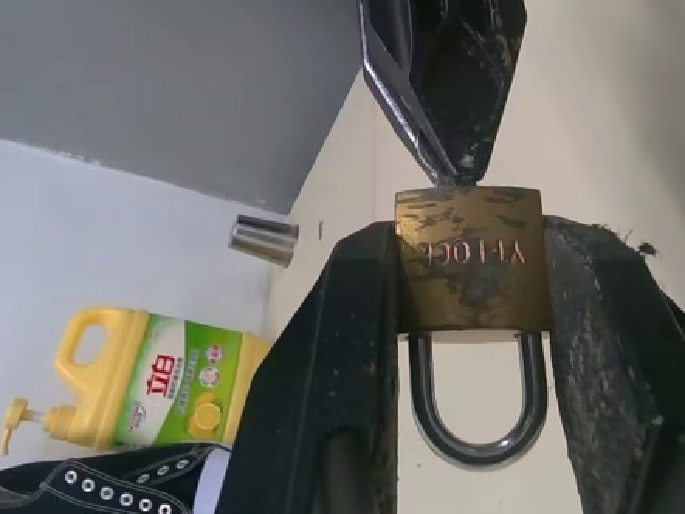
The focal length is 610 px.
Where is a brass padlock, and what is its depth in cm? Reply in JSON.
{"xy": [471, 251], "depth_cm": 9.2}
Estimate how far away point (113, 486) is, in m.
0.435
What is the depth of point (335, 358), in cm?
6.5
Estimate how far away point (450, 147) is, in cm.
10.1
